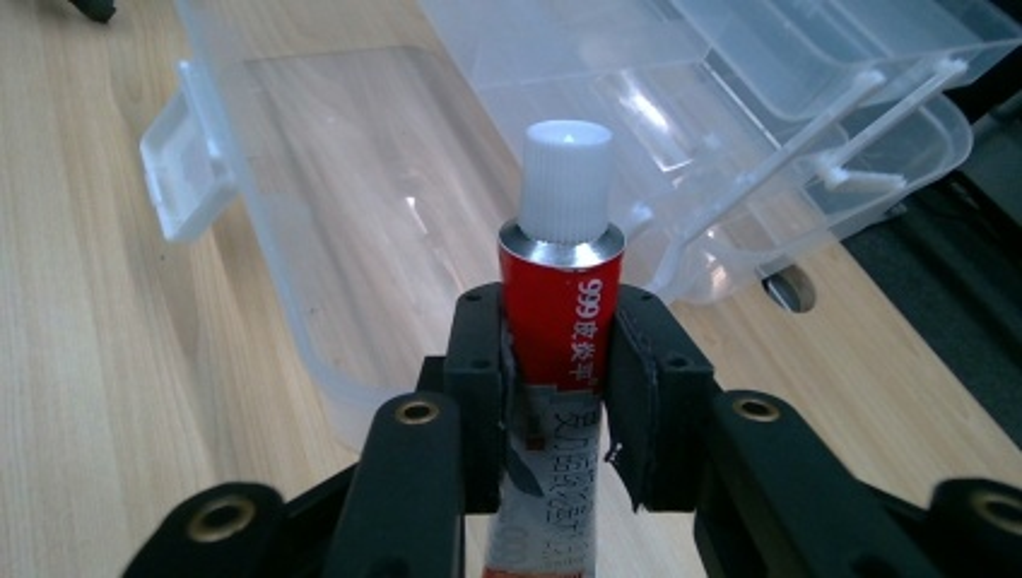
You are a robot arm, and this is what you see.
the white ribbed cap at column 565, row 155 est. width:
0.5 inches
the white ribbed cap at column 565, row 155 len:
0.8 inches
